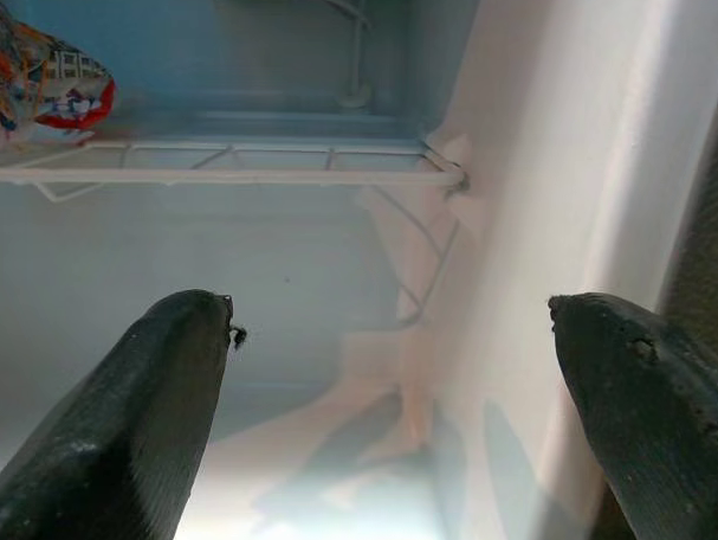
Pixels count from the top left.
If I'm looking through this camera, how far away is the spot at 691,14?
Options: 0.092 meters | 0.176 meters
0.092 meters
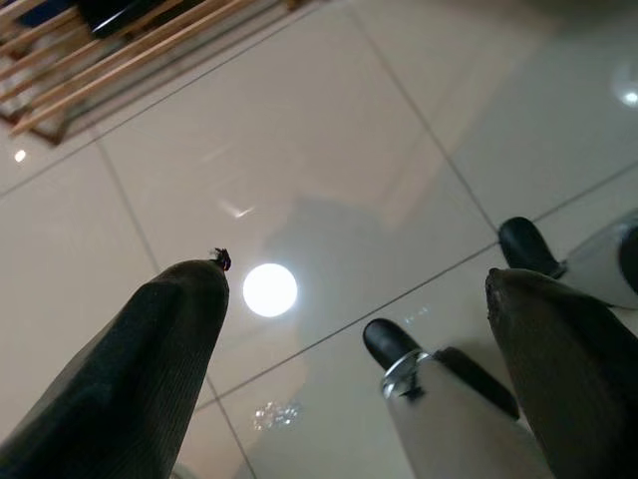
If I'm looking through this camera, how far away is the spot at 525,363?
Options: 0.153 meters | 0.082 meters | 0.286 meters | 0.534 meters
0.082 meters
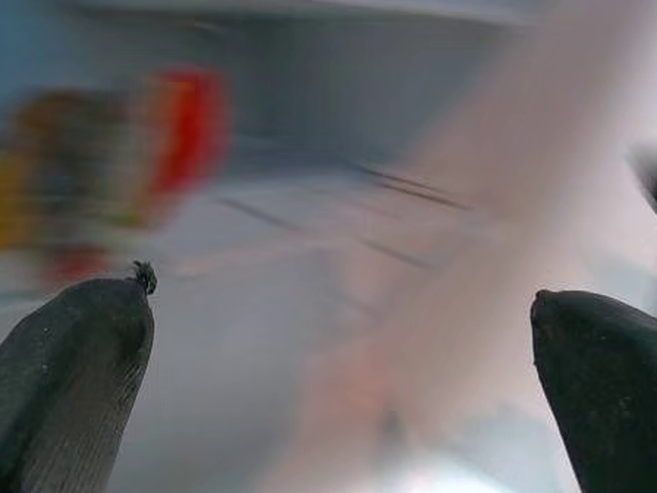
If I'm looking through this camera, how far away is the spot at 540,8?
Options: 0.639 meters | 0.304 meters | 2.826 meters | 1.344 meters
0.304 meters
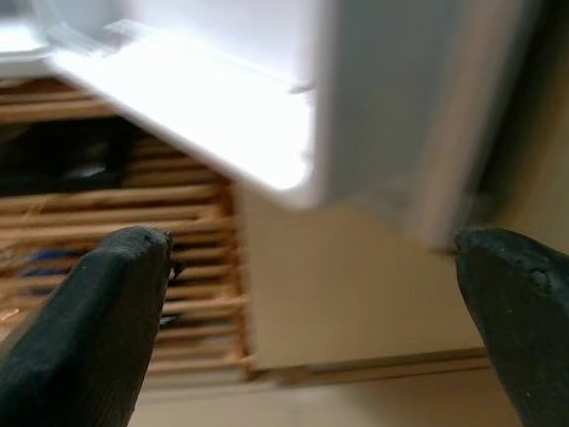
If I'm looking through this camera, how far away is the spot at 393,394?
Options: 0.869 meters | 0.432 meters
0.869 meters
